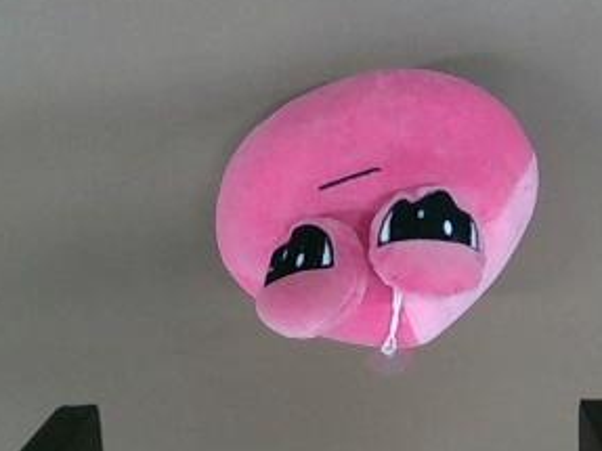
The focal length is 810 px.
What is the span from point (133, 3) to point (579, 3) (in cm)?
29.4

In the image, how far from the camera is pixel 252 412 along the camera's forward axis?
2.056ft

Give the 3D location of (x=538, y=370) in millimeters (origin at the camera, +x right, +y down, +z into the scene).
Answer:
(169, 103, 579)

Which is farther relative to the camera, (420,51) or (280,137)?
(420,51)

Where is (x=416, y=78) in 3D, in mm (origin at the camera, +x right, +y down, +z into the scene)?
(66, -84, 459)

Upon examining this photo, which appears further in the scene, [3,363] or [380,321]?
[3,363]

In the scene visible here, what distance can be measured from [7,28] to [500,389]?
1.395 feet

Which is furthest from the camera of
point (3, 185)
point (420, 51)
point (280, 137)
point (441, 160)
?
point (3, 185)

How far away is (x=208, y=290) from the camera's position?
60.0 cm

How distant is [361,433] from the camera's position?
61.7cm

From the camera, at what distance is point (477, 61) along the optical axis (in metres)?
0.517

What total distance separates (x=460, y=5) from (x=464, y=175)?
0.472 feet

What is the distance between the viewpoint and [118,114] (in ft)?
1.866

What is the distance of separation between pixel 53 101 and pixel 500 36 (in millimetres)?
308

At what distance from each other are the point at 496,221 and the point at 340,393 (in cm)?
22.9

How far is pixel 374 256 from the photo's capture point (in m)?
0.386

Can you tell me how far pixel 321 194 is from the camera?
0.428 m

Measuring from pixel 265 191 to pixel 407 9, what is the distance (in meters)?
0.164

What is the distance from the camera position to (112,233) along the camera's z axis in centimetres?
59.8

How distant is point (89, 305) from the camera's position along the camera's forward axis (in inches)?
24.38

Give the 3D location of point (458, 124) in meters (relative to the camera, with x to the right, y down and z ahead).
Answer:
(0.086, -0.055, 0.438)

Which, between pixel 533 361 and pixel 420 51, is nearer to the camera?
pixel 420 51

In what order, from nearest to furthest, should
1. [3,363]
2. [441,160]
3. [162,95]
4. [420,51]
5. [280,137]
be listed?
1. [441,160]
2. [280,137]
3. [420,51]
4. [162,95]
5. [3,363]
